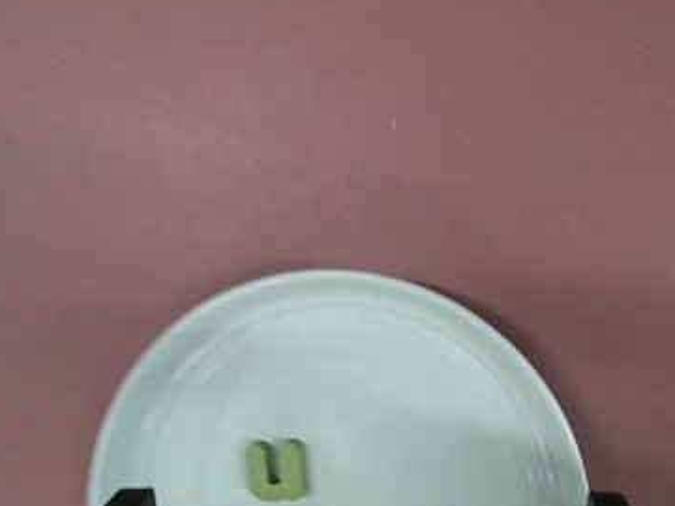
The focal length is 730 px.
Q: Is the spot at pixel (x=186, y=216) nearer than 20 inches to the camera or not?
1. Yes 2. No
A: 1. Yes
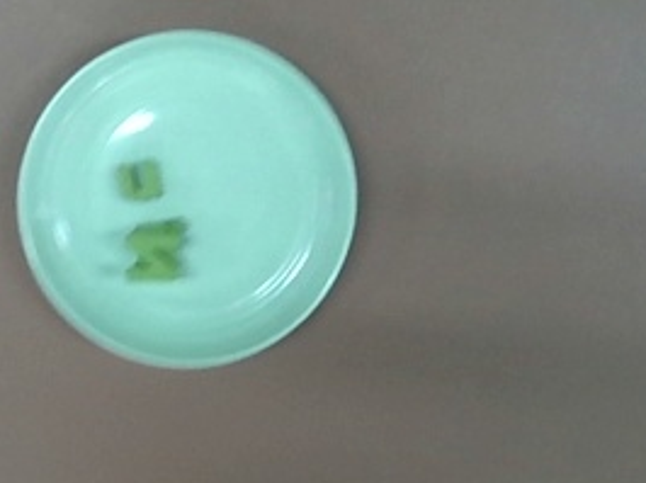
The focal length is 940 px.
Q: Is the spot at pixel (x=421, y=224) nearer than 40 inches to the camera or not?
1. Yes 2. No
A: 1. Yes
